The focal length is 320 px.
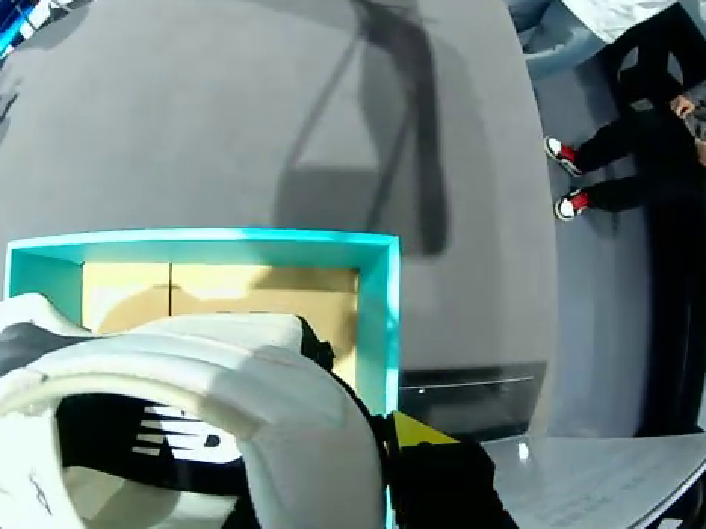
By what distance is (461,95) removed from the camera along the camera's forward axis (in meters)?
0.393

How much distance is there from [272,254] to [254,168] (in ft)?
0.467

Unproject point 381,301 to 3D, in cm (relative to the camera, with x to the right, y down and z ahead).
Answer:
(2.0, 2.6, 22.7)

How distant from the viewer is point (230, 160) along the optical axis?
1.129 feet

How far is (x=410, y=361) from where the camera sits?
13.61 inches

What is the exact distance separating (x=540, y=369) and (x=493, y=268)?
0.160 metres

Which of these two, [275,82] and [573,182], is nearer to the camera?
[275,82]

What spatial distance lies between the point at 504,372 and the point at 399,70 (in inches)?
16.98

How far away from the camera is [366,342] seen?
0.278 meters

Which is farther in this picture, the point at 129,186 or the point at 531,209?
the point at 531,209

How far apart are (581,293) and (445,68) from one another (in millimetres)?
1378

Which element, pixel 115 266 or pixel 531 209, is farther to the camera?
pixel 531 209

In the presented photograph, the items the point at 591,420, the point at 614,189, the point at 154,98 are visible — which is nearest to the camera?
the point at 154,98

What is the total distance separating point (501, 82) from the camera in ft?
1.340

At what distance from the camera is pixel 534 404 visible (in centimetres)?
36.0

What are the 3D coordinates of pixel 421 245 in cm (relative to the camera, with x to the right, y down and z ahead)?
(7.7, -2.2, 36.0)

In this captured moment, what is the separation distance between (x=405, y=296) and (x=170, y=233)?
25.1 centimetres

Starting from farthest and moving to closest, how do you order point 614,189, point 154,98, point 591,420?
point 591,420 > point 614,189 > point 154,98

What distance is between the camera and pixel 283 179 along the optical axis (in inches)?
13.75

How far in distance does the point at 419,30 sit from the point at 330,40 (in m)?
0.143

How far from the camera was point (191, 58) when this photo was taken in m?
0.353

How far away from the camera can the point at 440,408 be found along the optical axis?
0.343 m

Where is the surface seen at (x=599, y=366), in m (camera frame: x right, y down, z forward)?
(1.286, 0.508, 1.247)
